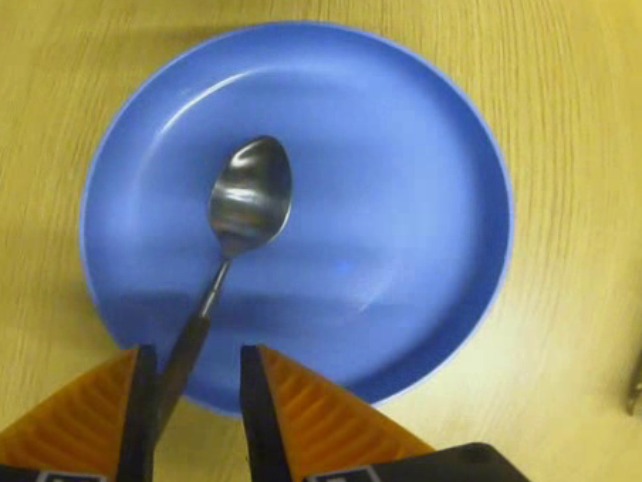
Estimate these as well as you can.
Are the camera and the surface at <181, 67> more than 48 cm apart? Reply YES or NO.
NO
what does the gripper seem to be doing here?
picking up or placing a spoon
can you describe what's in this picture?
a metal spoon with a dark handle lies across a round blue plate on a wooden surface. orange and black gripper fingers come in from the bottom, on either side of the spoon's handle. part of a small object is also visible at the right edge.
Looking at this photo, what's the depth of the spoon at <246, 213> (centimeters)? A rough figure will do.
21 cm
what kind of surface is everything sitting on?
a light wood-grain tabletop
